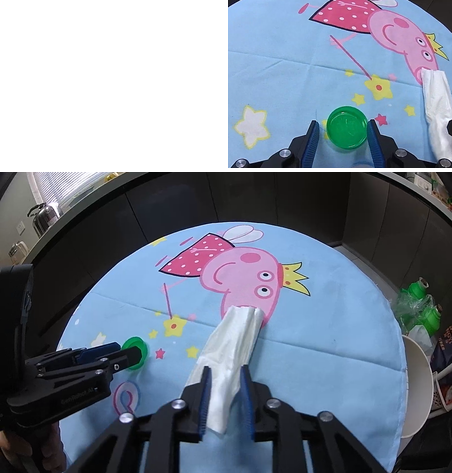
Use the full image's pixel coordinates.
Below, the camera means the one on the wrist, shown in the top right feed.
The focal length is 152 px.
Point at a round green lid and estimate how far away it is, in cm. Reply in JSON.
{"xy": [347, 130], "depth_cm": 12.9}
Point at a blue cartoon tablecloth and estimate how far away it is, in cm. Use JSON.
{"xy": [261, 61], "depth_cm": 14.9}
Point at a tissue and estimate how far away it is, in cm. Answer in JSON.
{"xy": [439, 105], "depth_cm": 14.7}
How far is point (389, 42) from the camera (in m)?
0.198
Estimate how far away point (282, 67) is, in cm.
15.1
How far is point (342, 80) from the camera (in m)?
0.156
